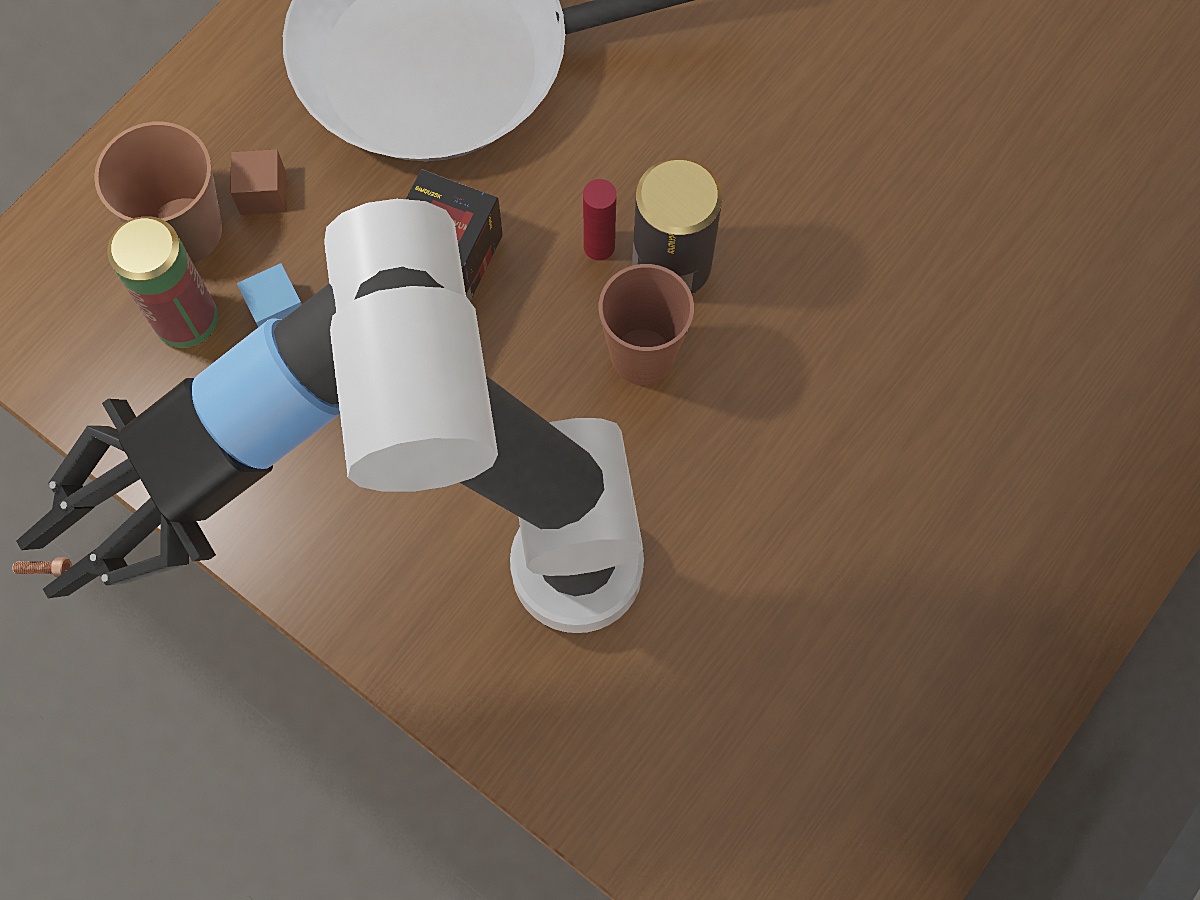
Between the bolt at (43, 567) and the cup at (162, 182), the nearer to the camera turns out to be the bolt.
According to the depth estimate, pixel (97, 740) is 5.8 ft from the camera.
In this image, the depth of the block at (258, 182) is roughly 4.1 ft.
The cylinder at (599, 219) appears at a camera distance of 4.0 ft.
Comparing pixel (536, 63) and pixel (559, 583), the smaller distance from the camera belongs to pixel (559, 583).
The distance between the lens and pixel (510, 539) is 3.9 ft.
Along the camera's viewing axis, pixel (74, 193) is 4.3 ft out.
